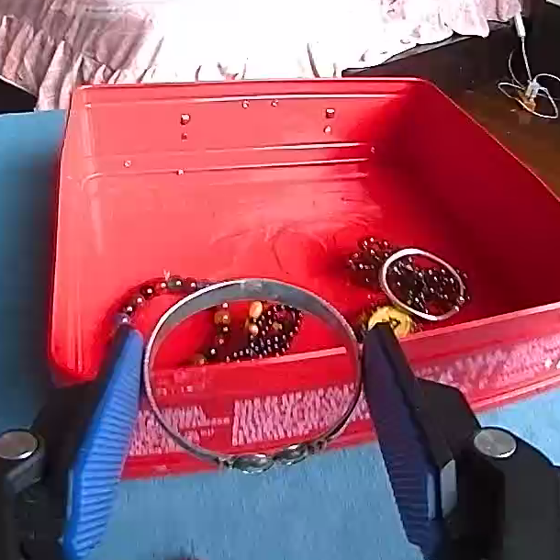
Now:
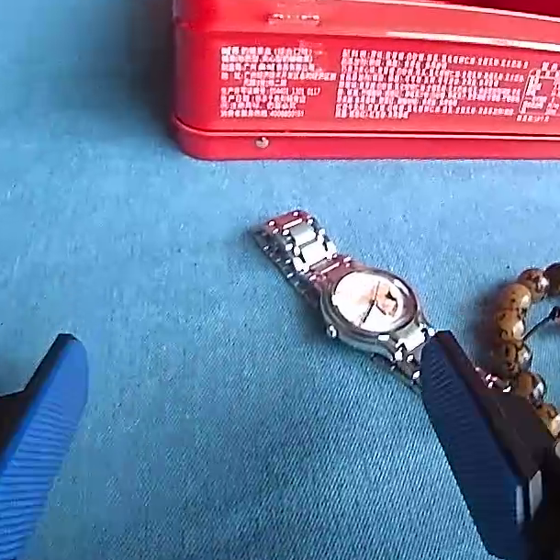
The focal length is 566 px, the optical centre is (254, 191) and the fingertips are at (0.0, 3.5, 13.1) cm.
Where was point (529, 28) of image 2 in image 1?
[442, 339]
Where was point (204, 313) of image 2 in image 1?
out of view
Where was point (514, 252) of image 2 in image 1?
out of view
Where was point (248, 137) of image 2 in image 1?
[146, 463]
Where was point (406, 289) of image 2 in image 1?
out of view
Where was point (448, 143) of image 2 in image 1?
[353, 431]
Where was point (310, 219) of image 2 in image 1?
out of view
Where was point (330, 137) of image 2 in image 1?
[230, 456]
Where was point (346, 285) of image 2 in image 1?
out of view
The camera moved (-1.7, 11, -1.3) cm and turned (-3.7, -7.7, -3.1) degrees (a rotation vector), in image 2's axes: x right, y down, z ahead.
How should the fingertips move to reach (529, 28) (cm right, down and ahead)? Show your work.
In image 1: (442, 339)
Lens distortion: too large to triangulate
Estimated depth ≈ 19.6 cm
Right of the camera ≈ 10.8 cm
Down from the camera ≈ -6.4 cm
From the fingertips = (right, down, depth) - fingertips = (10.8, -6.4, 19.6) - (0.0, 3.5, 13.1) = (10.8, -9.9, 6.5) cm
Between the fingers? no
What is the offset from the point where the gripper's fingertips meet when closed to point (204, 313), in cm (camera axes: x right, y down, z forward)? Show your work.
In image 1: out of view, so can't triangulate
Estimated depth ≈ 16.1 cm
Right of the camera = (x - centre x) * depth / focal length = (204 - 254) * 16.1 / 566 = -1.4 cm
Down from the camera = (y - centre y) * depth / focal length = (313 - 191) * 16.1 / 566 = 3.5 cm
From the fingertips = (right, down, depth) - fingertips = (-1.4, 3.5, 16.1) - (0.0, 3.5, 13.1) = (-1.4, 0.0, 3.0) cm
Between the fingers? no
